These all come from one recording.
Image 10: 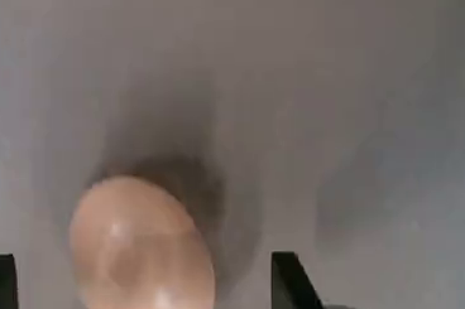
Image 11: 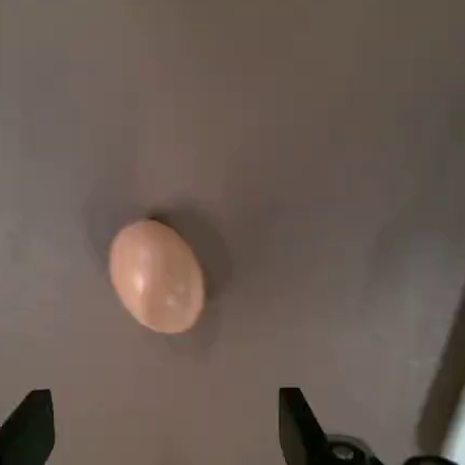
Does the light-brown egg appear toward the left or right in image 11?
left
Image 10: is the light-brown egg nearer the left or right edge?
left
